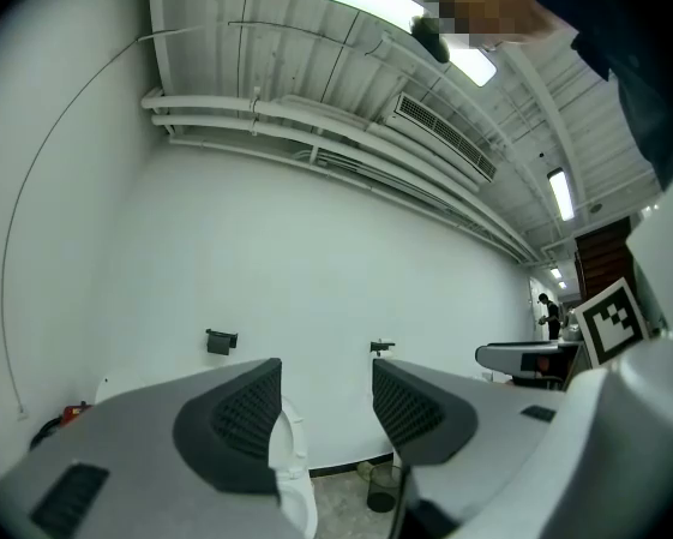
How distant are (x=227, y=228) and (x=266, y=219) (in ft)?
0.996

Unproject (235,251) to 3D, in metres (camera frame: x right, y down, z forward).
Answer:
(-0.698, -0.129, 1.147)

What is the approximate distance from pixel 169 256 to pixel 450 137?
94.14 inches

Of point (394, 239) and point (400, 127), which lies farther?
point (394, 239)

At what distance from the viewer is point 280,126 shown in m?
1.141

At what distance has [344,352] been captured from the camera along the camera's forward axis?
1240 mm

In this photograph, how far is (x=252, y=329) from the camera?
1.052 metres

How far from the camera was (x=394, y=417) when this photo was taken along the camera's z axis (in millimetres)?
69

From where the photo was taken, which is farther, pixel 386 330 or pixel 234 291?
pixel 386 330

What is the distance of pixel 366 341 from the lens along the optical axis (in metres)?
1.329

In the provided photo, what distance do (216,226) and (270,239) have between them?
16.28 inches

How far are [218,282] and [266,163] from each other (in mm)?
1134

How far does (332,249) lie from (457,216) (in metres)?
2.032

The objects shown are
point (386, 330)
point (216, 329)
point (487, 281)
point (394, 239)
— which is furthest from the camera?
point (487, 281)

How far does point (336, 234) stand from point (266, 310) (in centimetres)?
81.9

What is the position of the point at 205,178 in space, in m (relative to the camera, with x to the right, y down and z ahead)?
(-1.064, -0.765, 1.194)

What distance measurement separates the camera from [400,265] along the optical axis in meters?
1.681

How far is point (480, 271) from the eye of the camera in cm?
232.4

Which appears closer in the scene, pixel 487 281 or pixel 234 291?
pixel 234 291

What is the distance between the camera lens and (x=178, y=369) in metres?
0.790

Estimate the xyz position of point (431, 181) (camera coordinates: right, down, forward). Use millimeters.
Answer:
(988, -912, 1674)

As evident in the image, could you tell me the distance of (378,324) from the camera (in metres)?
1.411

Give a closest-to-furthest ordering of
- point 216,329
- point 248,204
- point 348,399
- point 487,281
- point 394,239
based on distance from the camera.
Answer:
point 216,329
point 348,399
point 248,204
point 394,239
point 487,281
